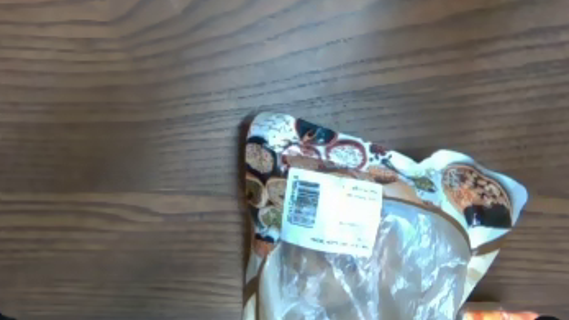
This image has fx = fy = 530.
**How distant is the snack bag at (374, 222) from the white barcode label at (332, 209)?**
about 2.3cm

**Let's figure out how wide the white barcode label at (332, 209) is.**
about 4.9cm

